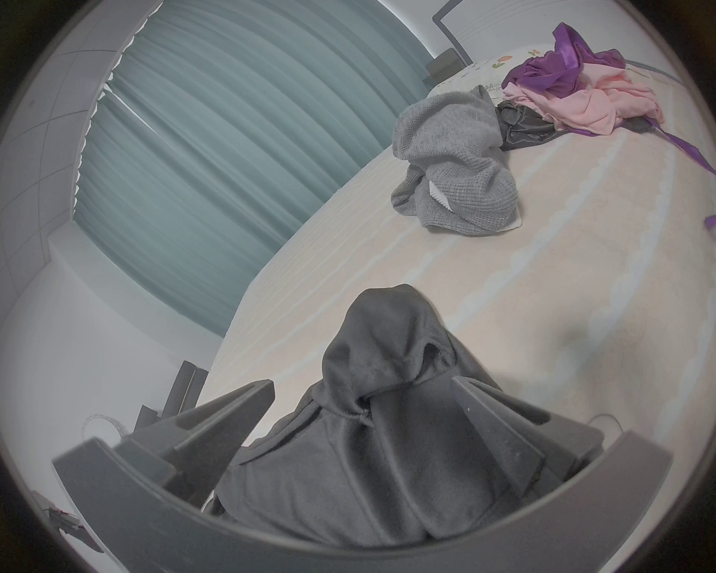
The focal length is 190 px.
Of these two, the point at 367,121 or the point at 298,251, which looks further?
the point at 367,121

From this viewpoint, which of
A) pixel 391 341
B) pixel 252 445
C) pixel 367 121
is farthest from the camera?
pixel 367 121

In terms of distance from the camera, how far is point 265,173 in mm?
1133

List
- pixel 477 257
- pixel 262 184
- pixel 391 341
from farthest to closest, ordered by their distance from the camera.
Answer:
pixel 262 184
pixel 477 257
pixel 391 341

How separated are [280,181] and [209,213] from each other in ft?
2.112

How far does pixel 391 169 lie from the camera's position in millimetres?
524

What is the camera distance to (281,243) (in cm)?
147.0

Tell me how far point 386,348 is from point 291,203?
4.656ft

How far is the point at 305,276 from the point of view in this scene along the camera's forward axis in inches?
17.74

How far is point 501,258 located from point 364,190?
1.706 feet

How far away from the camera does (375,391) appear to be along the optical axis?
118 millimetres

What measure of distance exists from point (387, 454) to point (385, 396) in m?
0.037

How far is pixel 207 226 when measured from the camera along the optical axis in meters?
1.281

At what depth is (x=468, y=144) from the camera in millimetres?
138

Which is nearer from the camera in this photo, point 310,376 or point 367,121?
point 310,376

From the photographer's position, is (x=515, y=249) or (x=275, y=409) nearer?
(x=515, y=249)

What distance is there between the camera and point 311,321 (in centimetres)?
29.9

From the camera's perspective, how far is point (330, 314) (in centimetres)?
27.2

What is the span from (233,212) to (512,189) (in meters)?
1.631

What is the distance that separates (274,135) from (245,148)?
0.724 ft

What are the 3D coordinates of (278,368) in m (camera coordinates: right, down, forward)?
(-0.128, 0.132, 0.286)

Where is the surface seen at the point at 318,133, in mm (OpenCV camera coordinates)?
(-250, -983, 1027)

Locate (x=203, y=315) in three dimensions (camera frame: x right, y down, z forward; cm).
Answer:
(-177.8, 32.6, 185.3)
